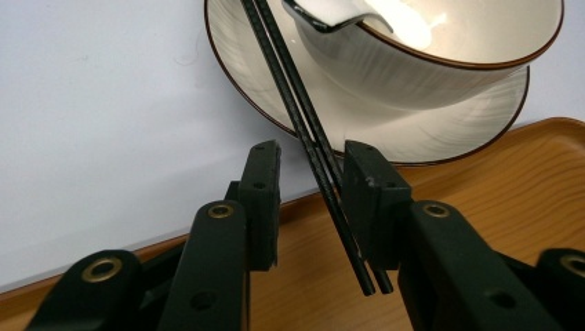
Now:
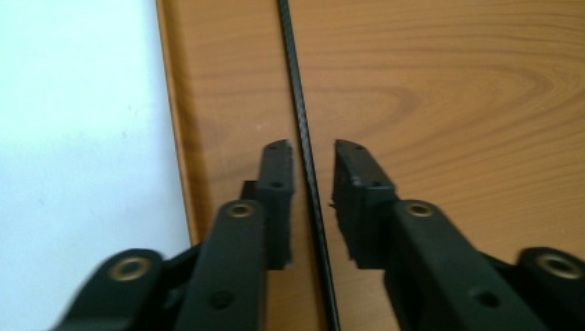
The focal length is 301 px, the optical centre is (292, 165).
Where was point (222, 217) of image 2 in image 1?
on the gripper
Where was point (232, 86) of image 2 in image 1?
out of view
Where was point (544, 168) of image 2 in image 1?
out of view
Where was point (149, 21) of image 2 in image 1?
out of view
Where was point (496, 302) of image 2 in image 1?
on the gripper
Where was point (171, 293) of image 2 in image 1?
on the gripper
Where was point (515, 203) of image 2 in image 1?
out of view
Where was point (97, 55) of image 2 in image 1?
out of view
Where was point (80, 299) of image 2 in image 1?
on the gripper
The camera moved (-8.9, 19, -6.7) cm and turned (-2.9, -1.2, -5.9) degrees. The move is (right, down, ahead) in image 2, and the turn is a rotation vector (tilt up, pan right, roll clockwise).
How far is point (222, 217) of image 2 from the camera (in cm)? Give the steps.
In image 1: it moves with the camera, so can't triangulate
Depth ≈ 7.3 cm
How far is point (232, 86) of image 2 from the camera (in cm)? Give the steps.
In image 1: out of view, so can't triangulate
Depth ≈ 13.7 cm
